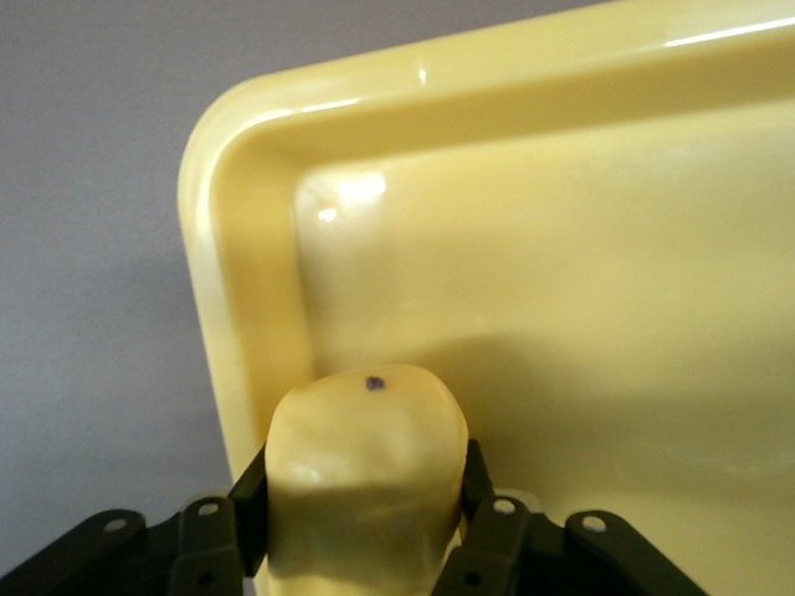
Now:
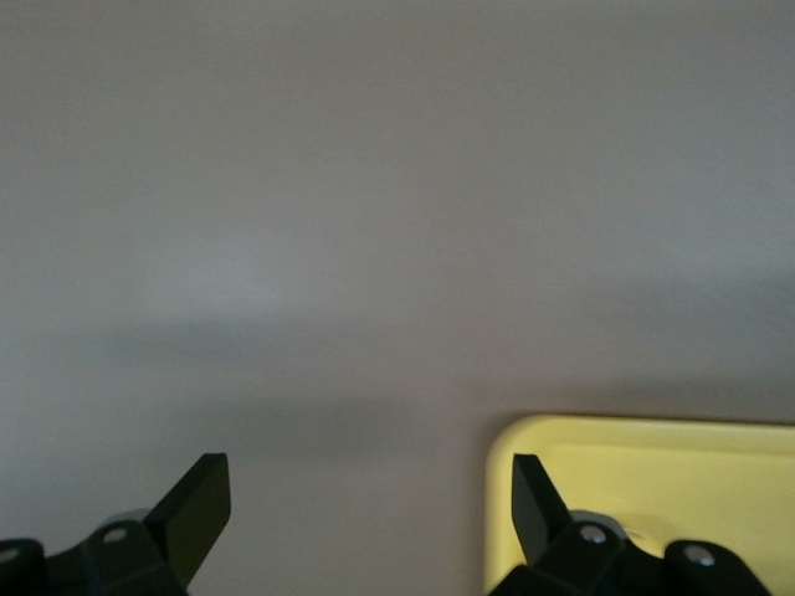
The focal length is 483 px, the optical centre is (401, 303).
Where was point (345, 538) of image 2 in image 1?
[83, 375]
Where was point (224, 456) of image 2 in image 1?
on the gripper
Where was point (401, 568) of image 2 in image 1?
[156, 409]
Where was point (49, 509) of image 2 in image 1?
out of view
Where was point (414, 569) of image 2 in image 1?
[171, 409]
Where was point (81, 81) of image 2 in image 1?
out of view
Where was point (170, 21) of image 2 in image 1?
out of view
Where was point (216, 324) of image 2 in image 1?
out of view
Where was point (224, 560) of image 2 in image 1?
out of view
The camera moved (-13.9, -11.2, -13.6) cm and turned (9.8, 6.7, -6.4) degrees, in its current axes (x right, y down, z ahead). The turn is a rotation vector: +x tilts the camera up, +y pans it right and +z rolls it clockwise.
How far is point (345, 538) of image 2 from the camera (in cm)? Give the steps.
Match in image 1: (83, 375)
Lens distortion: small
With the camera's turn undone = (83, 375) rotated by (-9.8, -6.7, 6.4) degrees = (-32, 429)
Parallax in x = -32 - 345 = -377 px
Pixels from centre = -32 - 401 = -433 px
Depth = (focal length × move right - pixels from centre × move ahead) / parallax = (483 × (-13.9) - (-433) × (-13.6)) / (-377) = (-6713.7 - 5888.8) / (-377) = -12602.5 / (-377) = 33.4 cm
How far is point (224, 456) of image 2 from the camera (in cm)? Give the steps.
Match in image 1: it moves with the camera, so can't triangulate
Depth ≈ 14.9 cm
